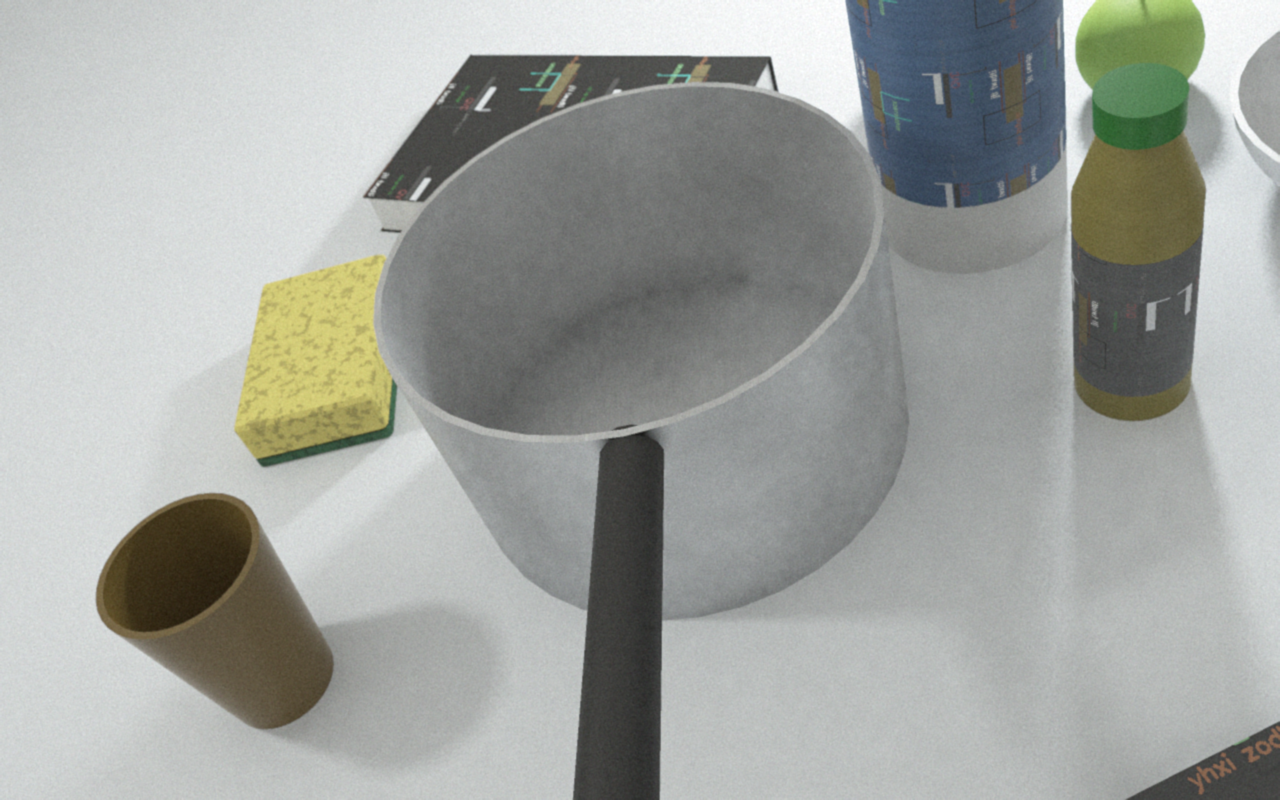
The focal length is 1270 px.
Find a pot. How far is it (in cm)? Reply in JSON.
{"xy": [643, 322], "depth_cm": 61.6}
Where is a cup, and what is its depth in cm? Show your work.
Position in the image: (237, 636)
Endpoints: (129, 532), (332, 673)
Size in pixels = √((332 - 129)² + (673 - 532)²) = 247 px
Real size ≈ 9.9 cm
Depth = focal length · real size / size in pixels = 1270 · 9.9 / 247 = 50.9 cm
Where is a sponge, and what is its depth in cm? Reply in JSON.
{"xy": [316, 367], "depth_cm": 61.6}
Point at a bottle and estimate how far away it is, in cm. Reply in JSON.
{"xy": [1136, 246], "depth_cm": 44.2}
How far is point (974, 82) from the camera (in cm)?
51.0
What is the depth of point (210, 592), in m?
0.518
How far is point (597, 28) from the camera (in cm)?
82.0
